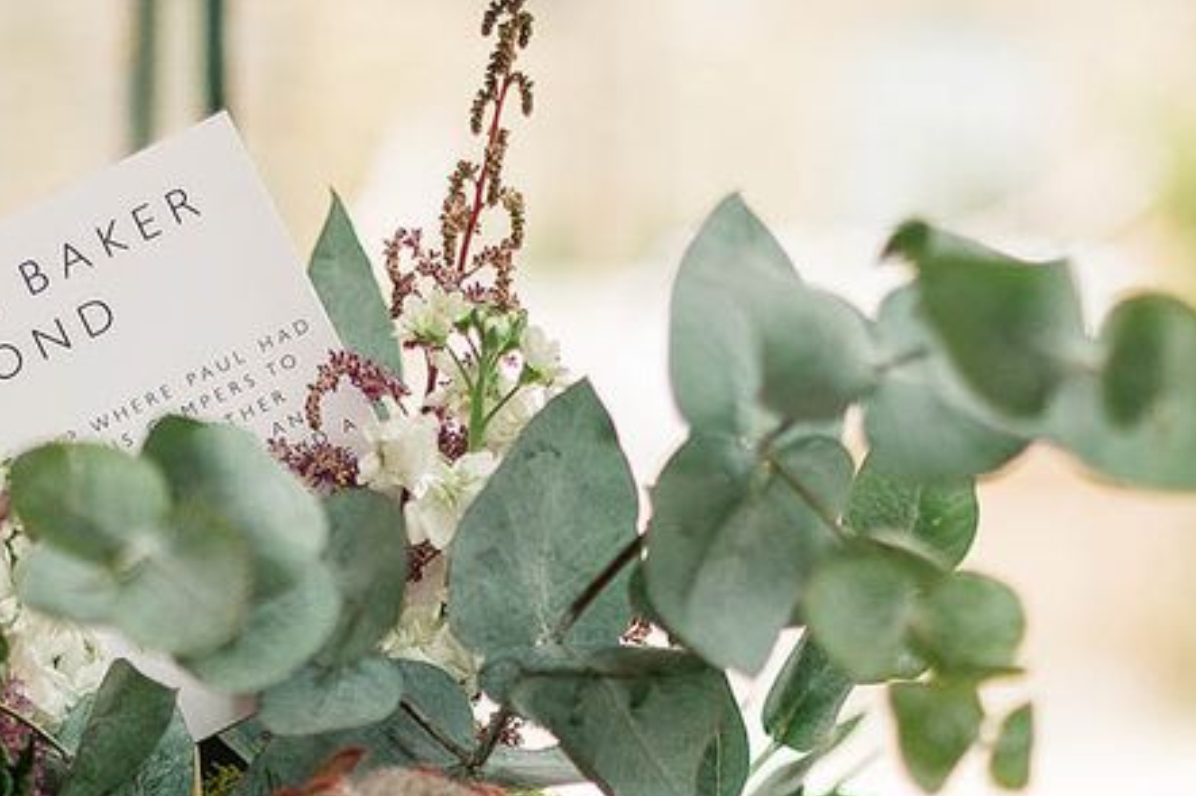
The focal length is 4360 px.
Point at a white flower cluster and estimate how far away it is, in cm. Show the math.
Position in the image: (453, 439)
Opposite edges: (407, 656), (483, 304)
Span in the image = √((483 - 407)² + (656 - 304)²) = 360 px
Physical span ≈ 8.2 cm
Distance from the camera = focal length × physical span / span in the image = 4360 × 8.2 / 360 = 99.3 cm
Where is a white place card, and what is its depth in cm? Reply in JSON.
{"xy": [69, 337], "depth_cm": 101.6}
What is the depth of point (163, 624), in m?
0.883
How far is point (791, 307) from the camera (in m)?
0.889
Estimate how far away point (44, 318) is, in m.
1.015
